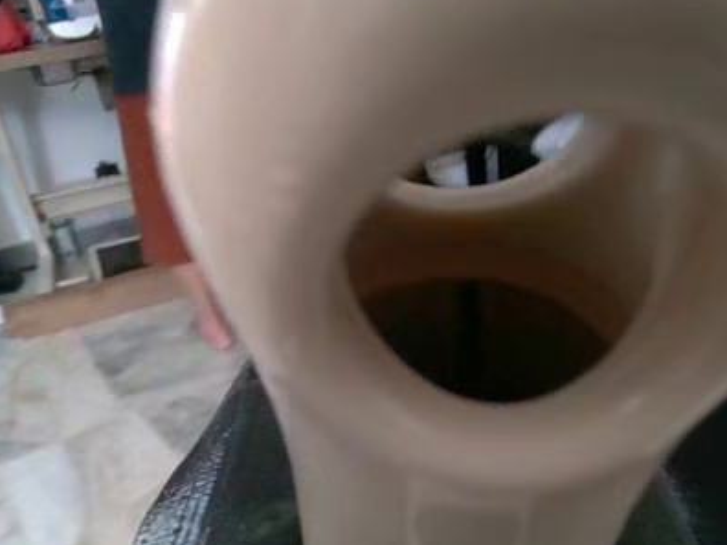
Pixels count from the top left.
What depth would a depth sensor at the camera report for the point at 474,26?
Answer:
It's 4.7 cm away.
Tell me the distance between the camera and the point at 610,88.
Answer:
It's about 5.0 cm away.
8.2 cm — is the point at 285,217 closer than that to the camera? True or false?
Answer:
true
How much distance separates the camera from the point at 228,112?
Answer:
It's about 5.0 cm away.
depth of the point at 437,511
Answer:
Close to 5.1 cm.
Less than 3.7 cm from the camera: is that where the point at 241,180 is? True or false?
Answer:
false
